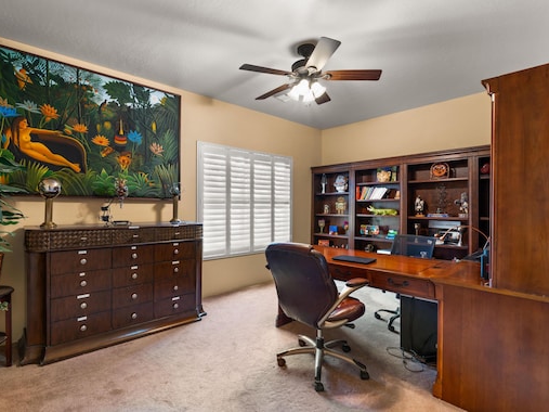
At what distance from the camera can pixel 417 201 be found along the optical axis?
4.48 m

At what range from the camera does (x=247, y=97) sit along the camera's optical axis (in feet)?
13.2

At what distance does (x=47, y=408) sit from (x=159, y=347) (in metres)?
0.92

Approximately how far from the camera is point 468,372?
1975 millimetres

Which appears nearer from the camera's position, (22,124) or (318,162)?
(22,124)

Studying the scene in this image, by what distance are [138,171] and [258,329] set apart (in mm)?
2186

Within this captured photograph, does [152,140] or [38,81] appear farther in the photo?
[152,140]

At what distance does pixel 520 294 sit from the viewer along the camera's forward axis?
1799 mm

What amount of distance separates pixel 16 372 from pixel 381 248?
4606 mm

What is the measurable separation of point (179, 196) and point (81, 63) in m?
1.70

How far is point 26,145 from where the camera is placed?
102 inches

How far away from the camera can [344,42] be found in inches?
108

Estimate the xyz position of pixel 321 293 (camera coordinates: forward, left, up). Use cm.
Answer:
(207, -31, -60)

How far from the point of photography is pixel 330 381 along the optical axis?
2.23 meters

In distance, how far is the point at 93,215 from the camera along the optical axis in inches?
120

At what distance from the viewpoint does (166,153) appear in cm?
358

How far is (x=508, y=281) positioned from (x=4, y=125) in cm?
399

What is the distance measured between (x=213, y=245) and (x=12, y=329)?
2242 mm

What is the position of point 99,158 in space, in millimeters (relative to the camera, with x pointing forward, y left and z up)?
(3035, 1862, 498)

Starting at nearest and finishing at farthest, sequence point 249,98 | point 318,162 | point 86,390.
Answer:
point 86,390 → point 249,98 → point 318,162

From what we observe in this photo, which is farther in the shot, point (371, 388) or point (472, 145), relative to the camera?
point (472, 145)

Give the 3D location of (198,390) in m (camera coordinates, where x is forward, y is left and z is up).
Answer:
(2.05, 0.54, -1.29)

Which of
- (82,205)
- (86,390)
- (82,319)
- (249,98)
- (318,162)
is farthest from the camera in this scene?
(318,162)
